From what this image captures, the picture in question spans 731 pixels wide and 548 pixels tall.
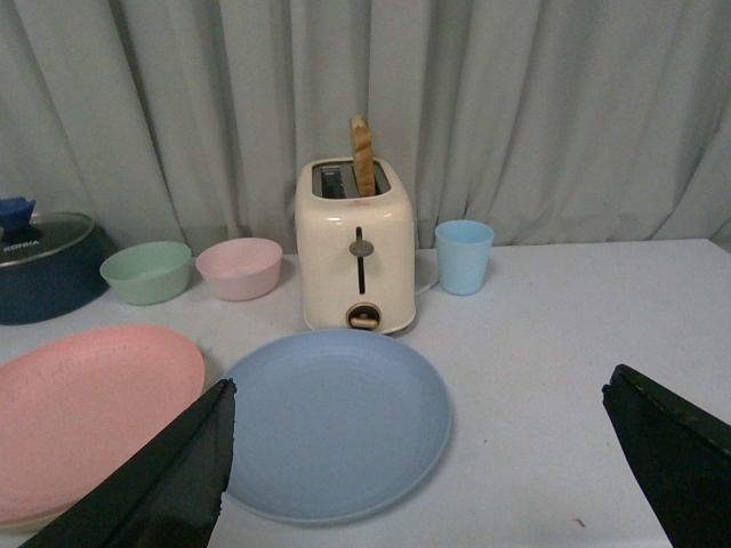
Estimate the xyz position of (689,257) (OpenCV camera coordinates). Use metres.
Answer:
(0.496, -0.034, 0.691)

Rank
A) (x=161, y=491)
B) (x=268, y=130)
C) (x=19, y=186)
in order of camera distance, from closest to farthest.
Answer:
(x=161, y=491), (x=268, y=130), (x=19, y=186)

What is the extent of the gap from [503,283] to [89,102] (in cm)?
59.5

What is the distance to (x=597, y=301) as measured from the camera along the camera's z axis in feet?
1.946

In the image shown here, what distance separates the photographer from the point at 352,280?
0.486 meters

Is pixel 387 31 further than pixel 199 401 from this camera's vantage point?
Yes

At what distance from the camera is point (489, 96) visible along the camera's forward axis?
590 millimetres

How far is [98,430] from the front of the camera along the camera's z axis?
42.4cm

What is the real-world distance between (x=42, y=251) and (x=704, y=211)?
0.946 metres

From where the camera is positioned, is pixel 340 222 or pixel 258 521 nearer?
pixel 258 521

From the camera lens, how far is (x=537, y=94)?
60.0 centimetres

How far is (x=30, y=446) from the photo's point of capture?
1.344 ft

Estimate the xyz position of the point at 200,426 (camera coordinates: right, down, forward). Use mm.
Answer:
(-30, 26, 81)

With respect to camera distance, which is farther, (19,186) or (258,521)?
(19,186)

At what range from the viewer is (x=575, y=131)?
0.626m

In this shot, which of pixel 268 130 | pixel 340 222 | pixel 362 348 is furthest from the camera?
pixel 268 130

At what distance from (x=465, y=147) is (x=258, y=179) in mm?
291

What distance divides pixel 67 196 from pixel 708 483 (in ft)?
2.560

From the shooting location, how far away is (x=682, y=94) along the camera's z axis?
0.606m

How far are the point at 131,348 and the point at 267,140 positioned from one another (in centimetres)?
31.0

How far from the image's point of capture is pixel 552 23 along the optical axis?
0.554m

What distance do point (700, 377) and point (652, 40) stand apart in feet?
1.354

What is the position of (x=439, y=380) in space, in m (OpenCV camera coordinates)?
(0.070, 0.097, 0.436)
